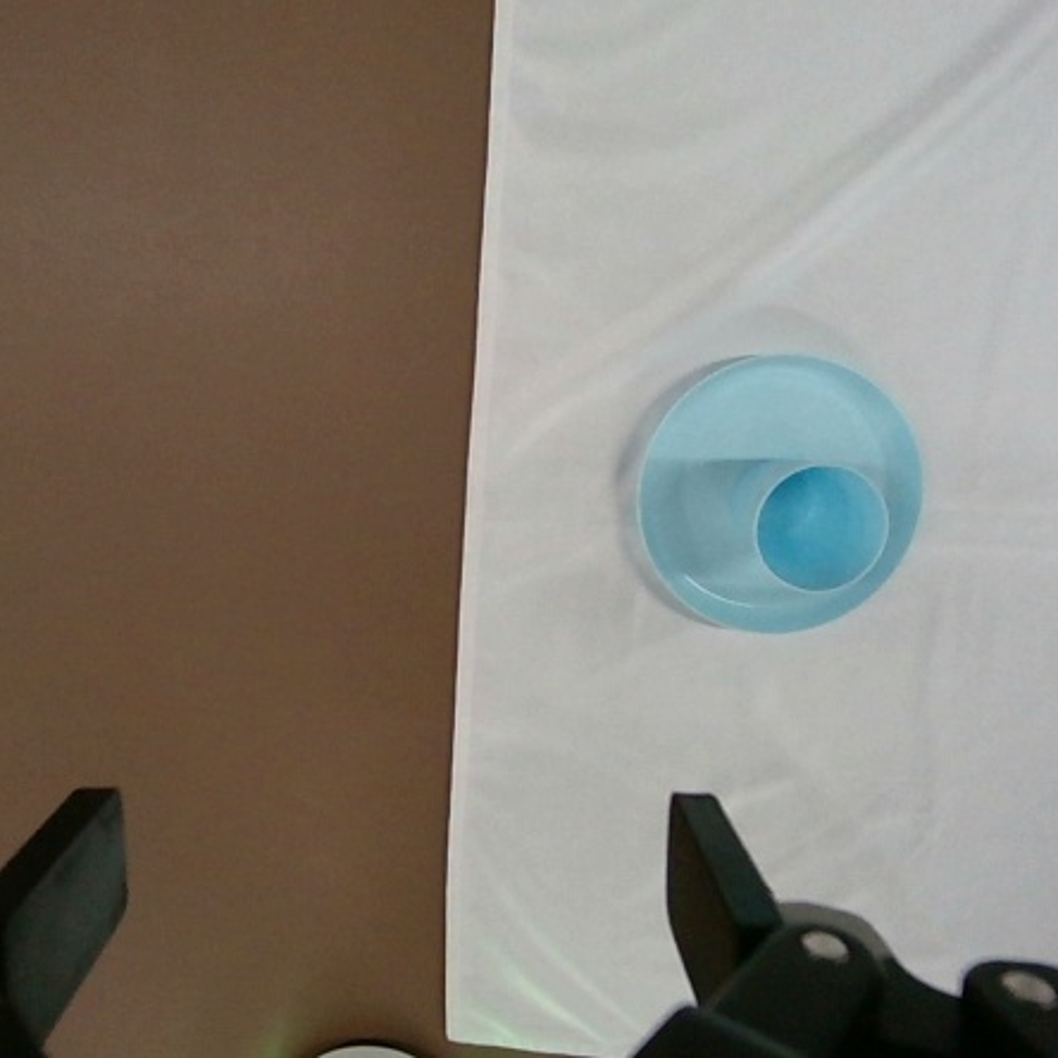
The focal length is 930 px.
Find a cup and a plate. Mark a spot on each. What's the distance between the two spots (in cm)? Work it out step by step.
Cup: pixel (818, 530), depth ≈ 57.5 cm
Plate: pixel (716, 473), depth ≈ 60.6 cm
Offset across the image ≈ 6.6 cm
Depth offset = 60.6 − 57.5 = 3.1 cm
Total distance = √(offset across the image² + depth offset²) = √(6.6² + 3.1²) = 7.3 cm
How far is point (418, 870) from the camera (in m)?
0.667
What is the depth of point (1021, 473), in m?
0.606
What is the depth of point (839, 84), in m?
0.565
